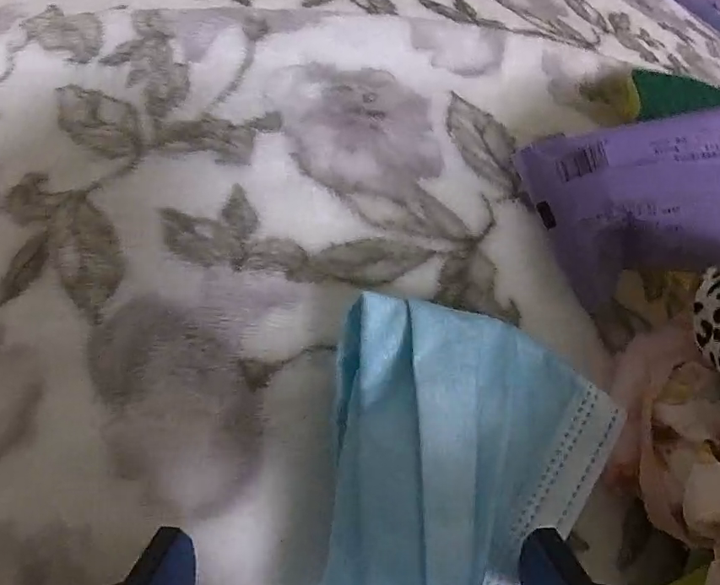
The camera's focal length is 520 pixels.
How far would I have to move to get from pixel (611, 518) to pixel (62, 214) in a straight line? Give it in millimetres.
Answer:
Roughly 200 mm.
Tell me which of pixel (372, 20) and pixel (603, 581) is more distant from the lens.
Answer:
Pixel (372, 20).
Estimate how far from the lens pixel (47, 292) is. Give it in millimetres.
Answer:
Roughly 138 mm.
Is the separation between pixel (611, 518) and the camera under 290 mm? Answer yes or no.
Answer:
Yes.
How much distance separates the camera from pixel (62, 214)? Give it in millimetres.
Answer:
Roughly 150 mm.
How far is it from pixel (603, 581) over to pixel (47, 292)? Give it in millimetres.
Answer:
Roughly 190 mm.
